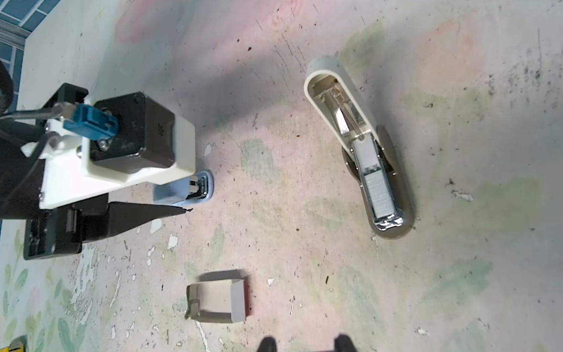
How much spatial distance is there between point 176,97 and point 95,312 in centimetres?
25.8

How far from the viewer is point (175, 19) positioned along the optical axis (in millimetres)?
386

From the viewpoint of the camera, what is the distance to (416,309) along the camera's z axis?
184 mm

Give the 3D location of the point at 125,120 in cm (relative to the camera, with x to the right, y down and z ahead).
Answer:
(-8.5, -2.8, 17.8)

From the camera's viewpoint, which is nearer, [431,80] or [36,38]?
[431,80]

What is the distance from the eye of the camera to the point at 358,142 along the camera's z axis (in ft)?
0.658

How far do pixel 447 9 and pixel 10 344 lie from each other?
710mm

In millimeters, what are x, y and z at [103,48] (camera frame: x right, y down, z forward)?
(-266, -179, 489)

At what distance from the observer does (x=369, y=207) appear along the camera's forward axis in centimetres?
19.5

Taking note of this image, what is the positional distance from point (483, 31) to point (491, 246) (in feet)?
0.395

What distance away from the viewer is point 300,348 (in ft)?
0.739

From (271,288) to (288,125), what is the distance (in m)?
0.122

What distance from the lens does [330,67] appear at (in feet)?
0.534

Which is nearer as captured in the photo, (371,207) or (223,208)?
(371,207)

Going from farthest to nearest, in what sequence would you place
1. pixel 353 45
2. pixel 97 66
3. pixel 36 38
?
pixel 36 38 → pixel 97 66 → pixel 353 45

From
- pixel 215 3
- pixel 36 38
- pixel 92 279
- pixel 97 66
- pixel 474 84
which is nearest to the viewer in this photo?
pixel 474 84

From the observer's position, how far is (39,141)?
17.6 cm

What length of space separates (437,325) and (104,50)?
538mm

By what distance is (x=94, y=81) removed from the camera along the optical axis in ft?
1.610

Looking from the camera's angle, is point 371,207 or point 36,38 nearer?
point 371,207

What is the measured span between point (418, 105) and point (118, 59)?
1.391 feet

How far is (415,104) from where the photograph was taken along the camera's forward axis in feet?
0.660

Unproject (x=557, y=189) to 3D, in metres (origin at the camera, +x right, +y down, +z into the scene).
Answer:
(0.142, 0.006, 0.153)
